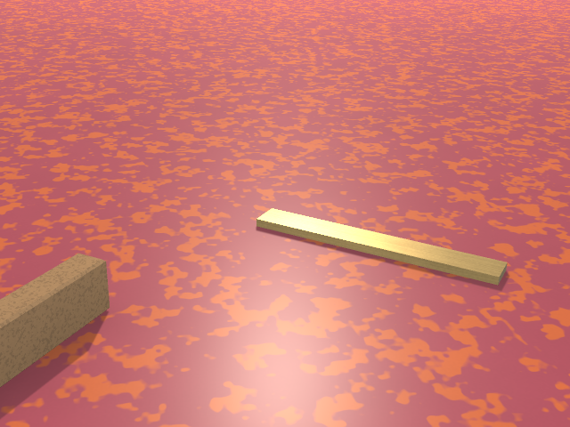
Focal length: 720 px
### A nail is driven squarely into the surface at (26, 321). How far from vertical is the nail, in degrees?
90

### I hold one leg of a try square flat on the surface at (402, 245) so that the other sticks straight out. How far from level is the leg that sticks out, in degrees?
90

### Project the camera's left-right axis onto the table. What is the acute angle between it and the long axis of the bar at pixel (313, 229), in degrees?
28

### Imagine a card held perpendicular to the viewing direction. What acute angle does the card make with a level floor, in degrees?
67

